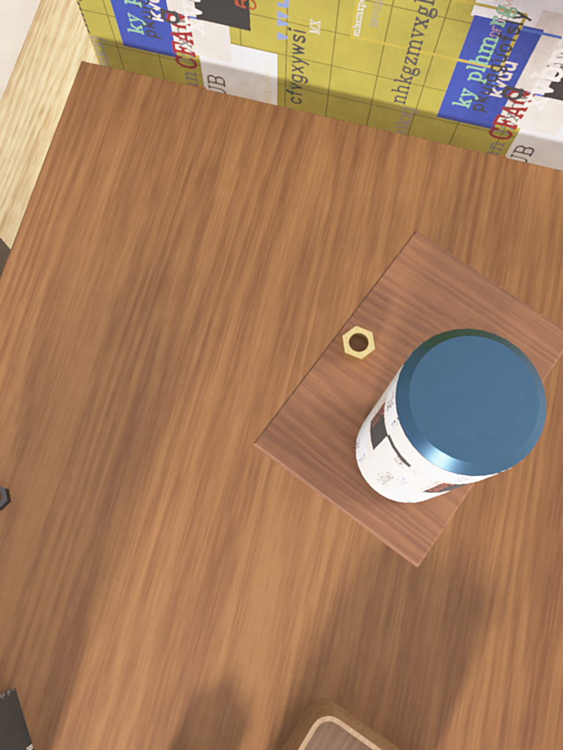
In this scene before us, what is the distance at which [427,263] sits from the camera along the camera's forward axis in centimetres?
40.3

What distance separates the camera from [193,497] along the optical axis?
0.62 meters

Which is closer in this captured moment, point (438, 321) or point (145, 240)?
point (438, 321)

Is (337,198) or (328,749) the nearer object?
(328,749)

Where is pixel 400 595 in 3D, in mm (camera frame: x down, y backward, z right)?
(187, -604, 101)

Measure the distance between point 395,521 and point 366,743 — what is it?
23.9 cm

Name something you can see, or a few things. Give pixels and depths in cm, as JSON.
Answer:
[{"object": "nut", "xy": [361, 335], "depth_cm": 38.7}]

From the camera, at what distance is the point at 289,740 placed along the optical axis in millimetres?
568

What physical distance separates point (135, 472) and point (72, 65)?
1.27 meters

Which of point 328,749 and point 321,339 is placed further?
point 321,339

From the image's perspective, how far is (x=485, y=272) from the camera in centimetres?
67.6

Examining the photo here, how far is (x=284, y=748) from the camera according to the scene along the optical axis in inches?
22.24

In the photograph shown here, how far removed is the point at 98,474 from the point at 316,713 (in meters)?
0.27

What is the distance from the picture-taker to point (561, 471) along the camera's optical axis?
24.86 inches

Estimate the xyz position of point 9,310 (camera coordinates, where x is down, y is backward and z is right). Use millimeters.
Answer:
(-60, -663, -252)

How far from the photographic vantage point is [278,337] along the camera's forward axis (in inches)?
25.94

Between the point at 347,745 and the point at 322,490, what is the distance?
312 mm

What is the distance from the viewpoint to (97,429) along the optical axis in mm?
636
